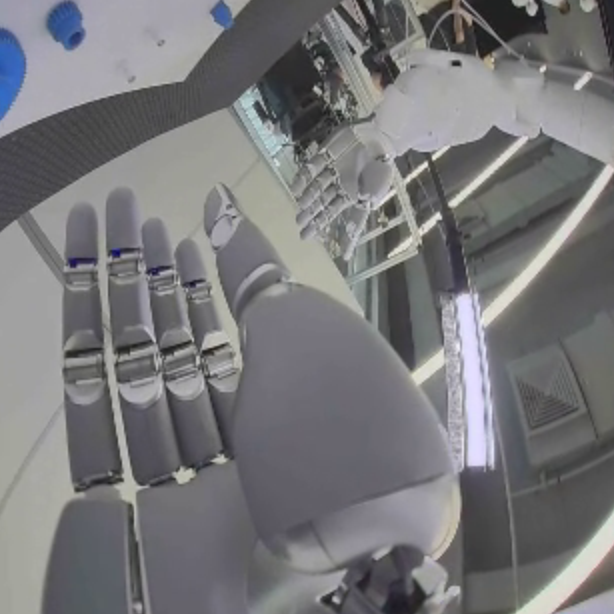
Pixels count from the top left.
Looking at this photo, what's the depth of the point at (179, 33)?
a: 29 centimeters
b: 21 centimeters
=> b
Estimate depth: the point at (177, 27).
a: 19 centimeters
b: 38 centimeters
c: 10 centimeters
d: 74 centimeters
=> a
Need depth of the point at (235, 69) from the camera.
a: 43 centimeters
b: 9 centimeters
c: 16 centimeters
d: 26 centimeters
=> a
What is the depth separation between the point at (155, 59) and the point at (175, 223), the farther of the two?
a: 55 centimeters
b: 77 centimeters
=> b
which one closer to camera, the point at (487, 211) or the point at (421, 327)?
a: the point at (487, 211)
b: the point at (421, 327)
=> b
